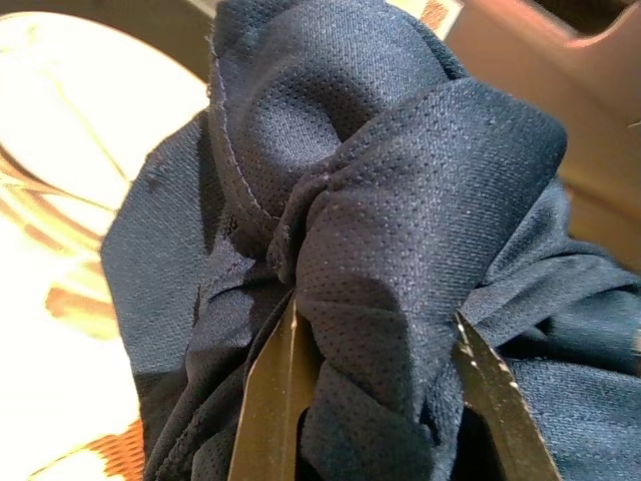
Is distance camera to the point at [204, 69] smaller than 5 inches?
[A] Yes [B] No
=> B
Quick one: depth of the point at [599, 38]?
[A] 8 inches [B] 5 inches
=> A
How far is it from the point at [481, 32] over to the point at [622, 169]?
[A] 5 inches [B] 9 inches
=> A
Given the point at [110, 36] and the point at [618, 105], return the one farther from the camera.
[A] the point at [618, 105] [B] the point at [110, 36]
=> B
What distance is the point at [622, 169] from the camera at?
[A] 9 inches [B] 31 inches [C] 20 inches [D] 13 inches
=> A
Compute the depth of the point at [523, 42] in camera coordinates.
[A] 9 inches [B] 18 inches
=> A
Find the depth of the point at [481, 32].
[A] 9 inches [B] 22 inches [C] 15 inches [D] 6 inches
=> A
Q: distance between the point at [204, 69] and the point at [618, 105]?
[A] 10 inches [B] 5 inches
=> A
